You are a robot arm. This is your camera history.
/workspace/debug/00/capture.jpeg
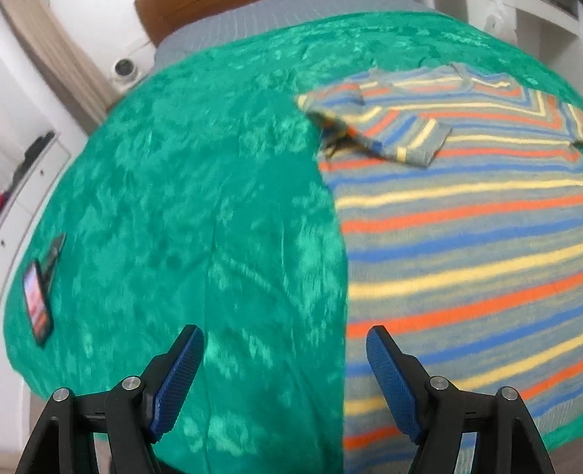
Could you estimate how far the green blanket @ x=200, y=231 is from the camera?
Roughly 26.9 cm.
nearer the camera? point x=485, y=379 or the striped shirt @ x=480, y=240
Point x=485, y=379.
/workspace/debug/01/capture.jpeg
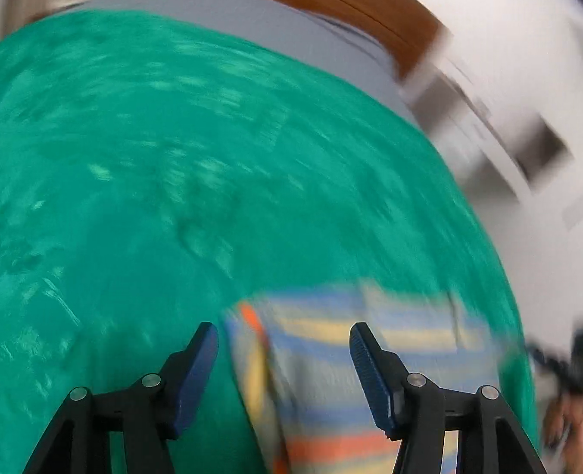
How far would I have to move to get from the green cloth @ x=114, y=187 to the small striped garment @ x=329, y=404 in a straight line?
Roughly 23.0 cm.
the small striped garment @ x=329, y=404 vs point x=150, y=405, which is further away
The small striped garment @ x=329, y=404.
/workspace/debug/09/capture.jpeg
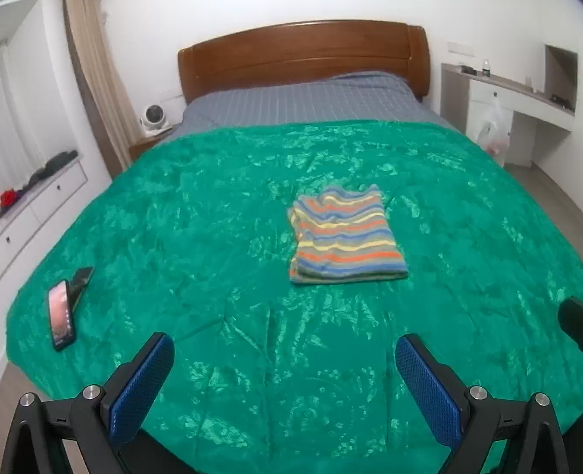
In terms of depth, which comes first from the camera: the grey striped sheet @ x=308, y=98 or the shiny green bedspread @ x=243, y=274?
The shiny green bedspread.
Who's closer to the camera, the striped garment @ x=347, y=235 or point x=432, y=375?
Point x=432, y=375.
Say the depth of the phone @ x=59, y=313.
Roughly 37.1 cm.
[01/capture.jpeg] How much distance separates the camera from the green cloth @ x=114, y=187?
Roughly 17.3 cm.
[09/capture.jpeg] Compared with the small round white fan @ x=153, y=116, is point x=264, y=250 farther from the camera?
No.
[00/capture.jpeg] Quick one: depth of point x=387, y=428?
Roughly 13.2 cm.
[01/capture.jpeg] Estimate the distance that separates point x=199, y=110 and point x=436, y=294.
Roughly 36.7 cm.
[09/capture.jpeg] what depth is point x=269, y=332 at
Roughly 34.1 cm.
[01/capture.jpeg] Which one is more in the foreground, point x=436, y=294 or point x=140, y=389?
Point x=140, y=389.
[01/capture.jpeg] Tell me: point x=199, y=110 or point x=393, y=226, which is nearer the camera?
Point x=199, y=110.
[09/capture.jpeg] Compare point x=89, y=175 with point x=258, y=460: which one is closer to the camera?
Point x=258, y=460.
